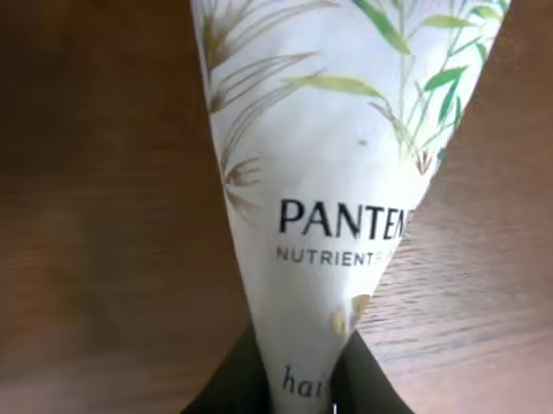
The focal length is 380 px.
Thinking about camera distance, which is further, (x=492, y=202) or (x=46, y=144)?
(x=492, y=202)

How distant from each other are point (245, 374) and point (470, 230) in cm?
10.9

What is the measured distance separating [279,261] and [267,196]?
0.012 m

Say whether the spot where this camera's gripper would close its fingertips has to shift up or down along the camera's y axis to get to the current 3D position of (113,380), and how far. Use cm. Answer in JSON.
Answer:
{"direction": "down", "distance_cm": 2.6}

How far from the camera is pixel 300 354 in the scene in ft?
0.220

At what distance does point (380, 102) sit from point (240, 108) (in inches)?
0.93

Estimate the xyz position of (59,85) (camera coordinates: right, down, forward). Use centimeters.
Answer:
(-5.2, -2.9, 9.2)

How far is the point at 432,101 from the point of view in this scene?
0.210 ft

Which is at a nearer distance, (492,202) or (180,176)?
(180,176)

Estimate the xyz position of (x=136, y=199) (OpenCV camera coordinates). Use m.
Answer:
(-0.039, -0.002, 0.108)

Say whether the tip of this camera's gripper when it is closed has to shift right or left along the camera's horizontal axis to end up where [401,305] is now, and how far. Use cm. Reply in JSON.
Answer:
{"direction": "right", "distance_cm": 4.5}

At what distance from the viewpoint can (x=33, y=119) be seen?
94mm

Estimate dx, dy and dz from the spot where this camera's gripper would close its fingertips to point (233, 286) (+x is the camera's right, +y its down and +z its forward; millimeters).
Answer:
(-19, -8, 32)

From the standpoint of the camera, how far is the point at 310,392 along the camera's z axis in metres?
0.068

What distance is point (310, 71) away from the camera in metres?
0.060

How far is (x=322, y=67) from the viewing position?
0.196 ft

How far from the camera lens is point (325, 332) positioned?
0.066 metres

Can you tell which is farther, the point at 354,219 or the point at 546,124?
the point at 546,124

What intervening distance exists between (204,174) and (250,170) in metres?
0.046

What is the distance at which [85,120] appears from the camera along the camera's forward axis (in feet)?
0.316

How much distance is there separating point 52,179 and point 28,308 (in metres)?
0.043

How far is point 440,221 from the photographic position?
133 millimetres

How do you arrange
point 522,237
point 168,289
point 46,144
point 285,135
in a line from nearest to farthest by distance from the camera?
point 285,135 < point 46,144 < point 168,289 < point 522,237

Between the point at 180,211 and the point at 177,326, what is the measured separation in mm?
43

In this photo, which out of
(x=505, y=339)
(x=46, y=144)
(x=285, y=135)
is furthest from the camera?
(x=505, y=339)

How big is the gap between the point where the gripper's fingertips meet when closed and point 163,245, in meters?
0.050

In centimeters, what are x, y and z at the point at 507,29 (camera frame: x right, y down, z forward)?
(7.0, -5.4, 10.8)
